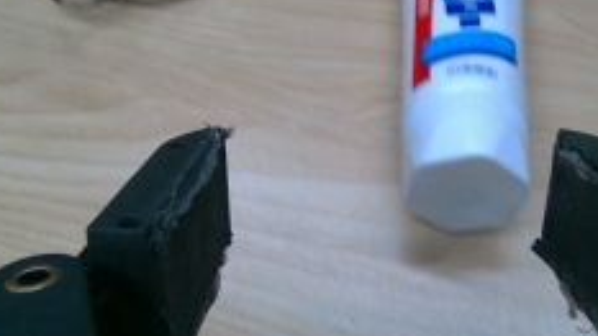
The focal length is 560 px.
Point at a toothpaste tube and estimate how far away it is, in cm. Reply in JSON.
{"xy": [460, 73], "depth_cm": 16.9}
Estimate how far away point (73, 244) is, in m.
0.189
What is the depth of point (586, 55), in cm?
22.3
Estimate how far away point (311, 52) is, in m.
0.238
